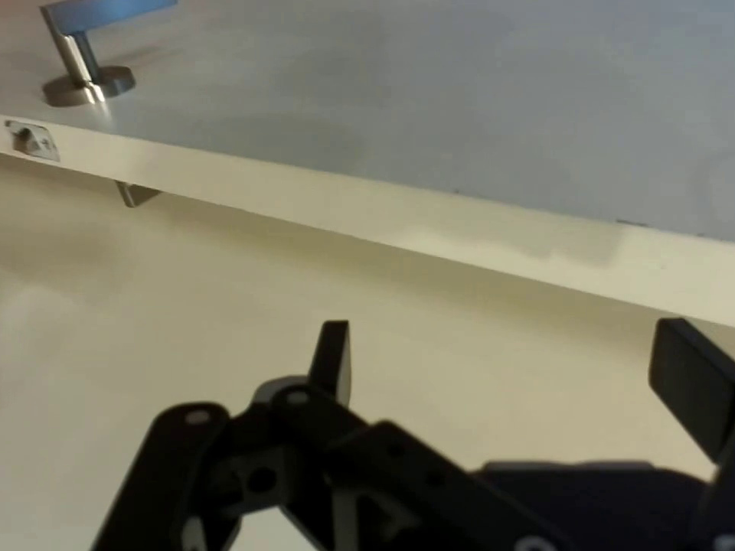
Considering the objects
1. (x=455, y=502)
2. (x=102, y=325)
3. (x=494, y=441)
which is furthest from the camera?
(x=102, y=325)

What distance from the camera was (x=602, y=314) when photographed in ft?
1.65

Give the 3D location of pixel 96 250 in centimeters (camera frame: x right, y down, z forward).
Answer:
(-34.1, -3.1, 72.7)

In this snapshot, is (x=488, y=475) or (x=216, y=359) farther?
(x=216, y=359)

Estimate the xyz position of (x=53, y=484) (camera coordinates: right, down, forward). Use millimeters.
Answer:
(-269, 180, 495)

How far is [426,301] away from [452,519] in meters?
0.49

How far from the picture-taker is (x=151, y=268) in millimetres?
673

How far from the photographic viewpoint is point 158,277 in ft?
2.17

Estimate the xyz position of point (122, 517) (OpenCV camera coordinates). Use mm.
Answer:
(-37, 36, 86)

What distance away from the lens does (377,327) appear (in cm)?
55.0

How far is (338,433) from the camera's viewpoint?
0.10 meters

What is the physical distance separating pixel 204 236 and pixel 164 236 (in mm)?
55

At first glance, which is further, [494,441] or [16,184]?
[16,184]

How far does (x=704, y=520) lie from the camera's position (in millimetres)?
72

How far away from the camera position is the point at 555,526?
8.2 cm

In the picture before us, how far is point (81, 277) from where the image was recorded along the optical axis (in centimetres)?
69.4

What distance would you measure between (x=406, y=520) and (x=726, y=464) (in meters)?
0.05

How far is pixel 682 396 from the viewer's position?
14.0 cm

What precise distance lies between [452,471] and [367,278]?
512 mm

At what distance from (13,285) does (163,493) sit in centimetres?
74.4

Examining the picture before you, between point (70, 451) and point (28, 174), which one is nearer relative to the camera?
point (70, 451)

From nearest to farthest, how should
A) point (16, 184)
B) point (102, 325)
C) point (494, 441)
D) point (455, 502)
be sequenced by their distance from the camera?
point (455, 502) → point (494, 441) → point (102, 325) → point (16, 184)

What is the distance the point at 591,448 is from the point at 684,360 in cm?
32.2
